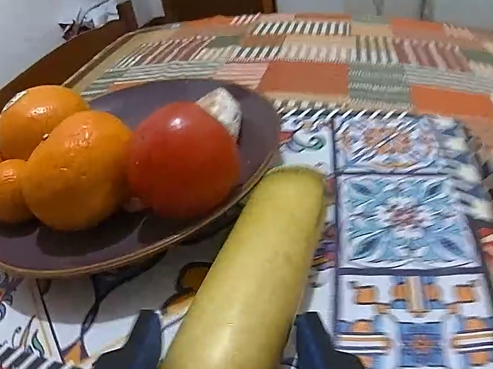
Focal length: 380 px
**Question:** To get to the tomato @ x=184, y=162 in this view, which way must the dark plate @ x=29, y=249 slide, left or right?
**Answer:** right

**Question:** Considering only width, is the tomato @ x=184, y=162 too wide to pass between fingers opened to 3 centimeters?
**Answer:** Yep.

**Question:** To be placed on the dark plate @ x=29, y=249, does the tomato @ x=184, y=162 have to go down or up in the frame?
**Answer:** down

